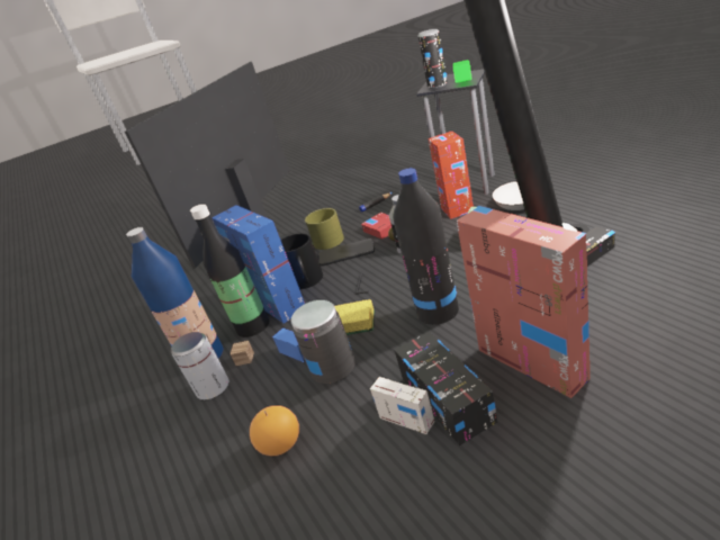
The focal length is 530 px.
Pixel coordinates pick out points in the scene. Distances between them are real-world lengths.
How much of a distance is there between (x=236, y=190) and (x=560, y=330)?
87.4 centimetres

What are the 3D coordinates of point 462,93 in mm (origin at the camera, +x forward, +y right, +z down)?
(2332, 460, -786)

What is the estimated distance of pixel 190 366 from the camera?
0.983 m

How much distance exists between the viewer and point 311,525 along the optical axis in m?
0.748

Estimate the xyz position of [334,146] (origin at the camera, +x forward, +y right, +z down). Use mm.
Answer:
(2142, -101, -498)

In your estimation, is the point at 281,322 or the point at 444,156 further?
the point at 444,156

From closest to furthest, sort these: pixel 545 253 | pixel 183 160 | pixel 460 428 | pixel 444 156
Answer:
pixel 545 253
pixel 460 428
pixel 183 160
pixel 444 156

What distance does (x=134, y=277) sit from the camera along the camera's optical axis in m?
1.014

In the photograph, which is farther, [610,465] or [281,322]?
[281,322]

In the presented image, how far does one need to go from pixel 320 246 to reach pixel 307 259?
7.07 inches

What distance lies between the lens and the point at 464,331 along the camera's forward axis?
1.005 metres

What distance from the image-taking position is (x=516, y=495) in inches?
27.58

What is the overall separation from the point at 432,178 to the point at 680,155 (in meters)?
0.689

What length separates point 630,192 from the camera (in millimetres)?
1273

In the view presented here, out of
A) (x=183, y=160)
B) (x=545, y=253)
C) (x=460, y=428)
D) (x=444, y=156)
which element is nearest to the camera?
(x=545, y=253)

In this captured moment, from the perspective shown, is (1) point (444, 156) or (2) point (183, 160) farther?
(1) point (444, 156)

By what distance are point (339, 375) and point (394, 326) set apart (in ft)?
0.554

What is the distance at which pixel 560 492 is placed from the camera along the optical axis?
687mm

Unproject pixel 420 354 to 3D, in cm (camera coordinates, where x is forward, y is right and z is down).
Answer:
(87.6, 10.1, 14.2)

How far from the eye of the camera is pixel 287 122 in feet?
8.692

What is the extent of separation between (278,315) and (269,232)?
0.650 feet

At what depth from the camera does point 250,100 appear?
1407mm

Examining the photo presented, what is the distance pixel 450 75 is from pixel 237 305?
2.756ft
